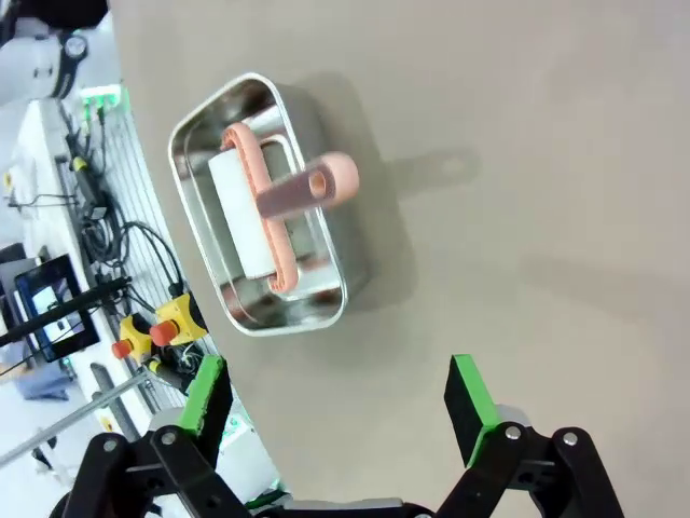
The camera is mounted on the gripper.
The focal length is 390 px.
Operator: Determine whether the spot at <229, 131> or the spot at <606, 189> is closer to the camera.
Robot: spot at <606, 189>
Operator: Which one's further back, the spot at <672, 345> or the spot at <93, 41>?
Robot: spot at <93, 41>
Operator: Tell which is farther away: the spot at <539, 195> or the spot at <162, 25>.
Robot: spot at <162, 25>
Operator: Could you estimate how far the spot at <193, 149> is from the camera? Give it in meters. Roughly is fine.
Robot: 0.31
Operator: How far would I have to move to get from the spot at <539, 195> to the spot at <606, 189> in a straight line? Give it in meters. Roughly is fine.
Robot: 0.05
